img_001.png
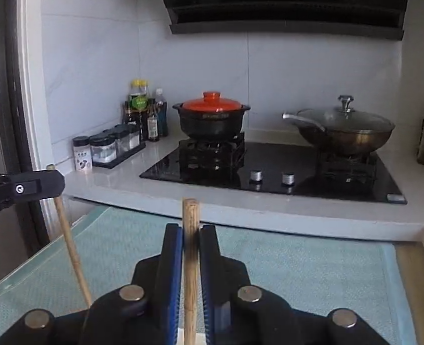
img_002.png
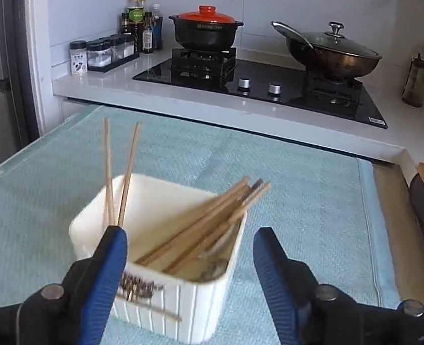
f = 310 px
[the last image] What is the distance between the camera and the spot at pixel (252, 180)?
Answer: Approximately 60.3 centimeters
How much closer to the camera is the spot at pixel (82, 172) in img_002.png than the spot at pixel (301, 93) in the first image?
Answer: 56.4 centimeters
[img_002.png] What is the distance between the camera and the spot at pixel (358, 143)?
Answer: Approximately 68.5 centimeters
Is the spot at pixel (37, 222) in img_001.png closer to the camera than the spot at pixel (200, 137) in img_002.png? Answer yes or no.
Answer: No
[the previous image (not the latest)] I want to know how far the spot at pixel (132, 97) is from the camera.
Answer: Approximately 117.3 centimeters
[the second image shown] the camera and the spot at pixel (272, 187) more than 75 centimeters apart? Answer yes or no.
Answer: No
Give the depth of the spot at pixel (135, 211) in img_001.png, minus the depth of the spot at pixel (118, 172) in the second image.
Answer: 22.6 centimeters
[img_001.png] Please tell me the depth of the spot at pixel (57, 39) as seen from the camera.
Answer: Approximately 78.0 centimeters
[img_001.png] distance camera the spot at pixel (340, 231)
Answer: Approximately 65.7 centimeters
